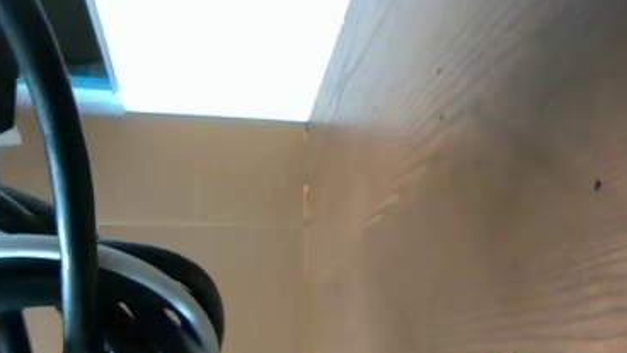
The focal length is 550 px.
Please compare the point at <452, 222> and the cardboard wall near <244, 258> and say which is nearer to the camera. point at <452, 222>
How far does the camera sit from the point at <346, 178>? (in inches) 30
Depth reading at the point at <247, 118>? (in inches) 45
